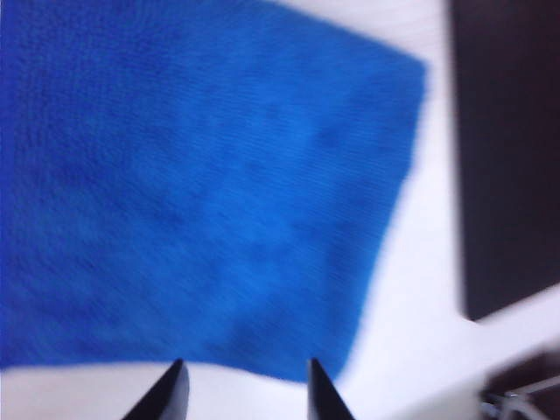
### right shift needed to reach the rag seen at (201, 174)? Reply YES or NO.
NO

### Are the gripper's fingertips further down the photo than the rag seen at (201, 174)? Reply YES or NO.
YES

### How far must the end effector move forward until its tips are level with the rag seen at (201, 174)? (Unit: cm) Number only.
8.1

